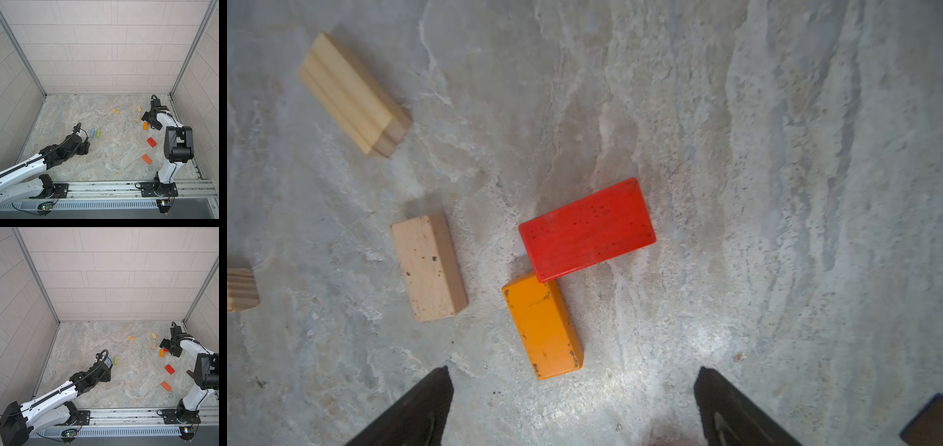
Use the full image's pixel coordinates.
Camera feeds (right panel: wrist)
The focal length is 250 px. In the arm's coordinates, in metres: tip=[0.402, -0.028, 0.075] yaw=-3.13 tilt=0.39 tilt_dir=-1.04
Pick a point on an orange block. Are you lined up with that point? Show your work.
Orange block: pixel (543, 325)
Going straight down, the gripper lands at: (589, 313)
Error right in the picture ≈ -0.025 m
Error up in the picture ≈ -0.003 m
Picture right, in the arm's axes = (cos(yaw), sin(yaw)) = (cos(-3.13), sin(-3.13)) = (-1.000, -0.012)
Picture up, in the arm's axes = (-sin(yaw), cos(yaw)) = (0.012, -1.000)
Move = error right × picture right + error up × picture up = -0.025 × (-1.000, -0.012) + (-0.003) × (0.012, -1.000) = (0.025, 0.003) m
Goal = tip + move = (0.402, -0.028) + (0.025, 0.003) = (0.427, -0.025) m
Length of the move = √(0.025² + 0.003²) = 0.025 m
Lined up (within 0.02 m)? 0.025 ≥ 0.02, so no
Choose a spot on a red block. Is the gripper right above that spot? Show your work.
Red block: pixel (588, 229)
Going straight down, the gripper lands at: (589, 313)
Error right in the picture ≈ 0.003 m
Error up in the picture ≈ 0.051 m
Picture right, in the arm's axes = (cos(yaw), sin(yaw)) = (cos(-3.13), sin(-3.13)) = (-1.000, -0.012)
Picture up, in the arm's axes = (-sin(yaw), cos(yaw)) = (0.012, -1.000)
Move = error right × picture right + error up × picture up = 0.003 × (-1.000, -0.012) + 0.051 × (0.012, -1.000) = (-0.002, -0.051) m
Goal = tip + move = (0.402, -0.028) + (-0.002, -0.051) = (0.400, -0.079) m
Length of the move = √((-0.002)² + (-0.051)²) = 0.051 m
Lined up (within 0.02 m)? 0.051 ≥ 0.02, so no
